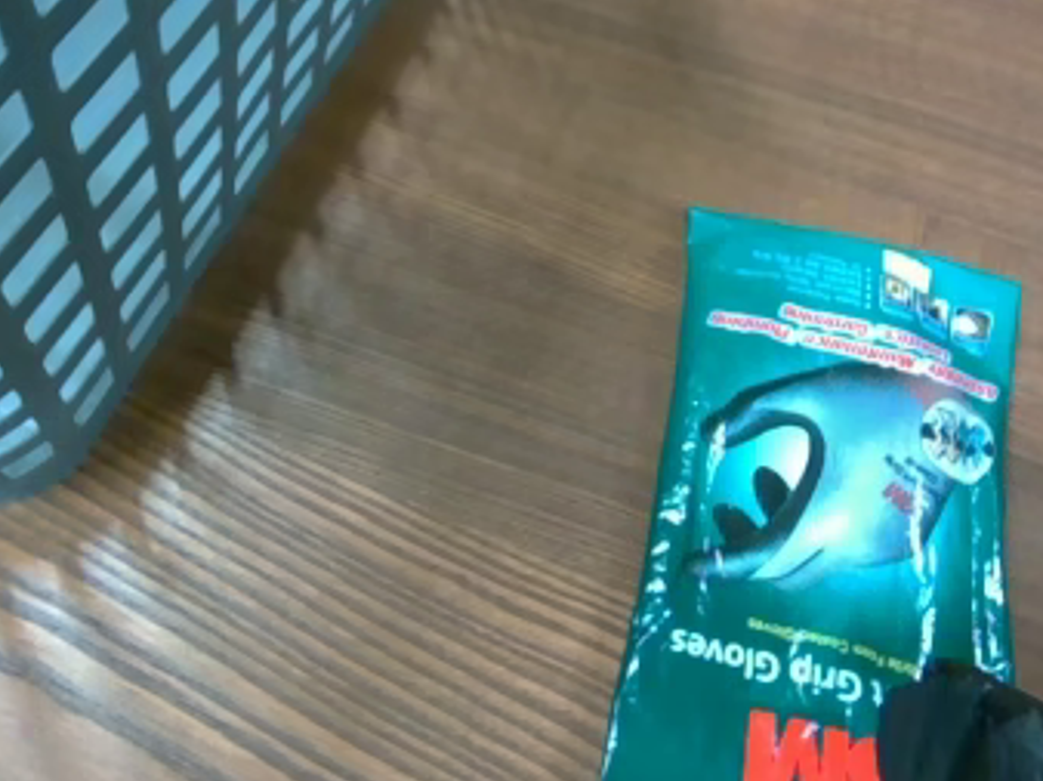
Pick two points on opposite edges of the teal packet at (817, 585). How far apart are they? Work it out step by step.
Actual size: about 12.9 cm
Edges: (645, 558), (1008, 617)
Size in pixels = sqrt((1008 - 645)^2 + (617 - 558)^2) = 368 px
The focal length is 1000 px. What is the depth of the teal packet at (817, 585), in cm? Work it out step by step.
Distance = focal length * actual size / size in pixels = 1000 * 12.9 / 368 = 35.1 cm
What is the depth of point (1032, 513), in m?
0.386
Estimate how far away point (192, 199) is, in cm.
32.2
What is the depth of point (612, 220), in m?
0.435
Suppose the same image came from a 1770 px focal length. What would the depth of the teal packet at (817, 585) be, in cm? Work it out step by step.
Distance = focal length * actual size / size in pixels = 1770 * 12.9 / 368 = 62.0 cm
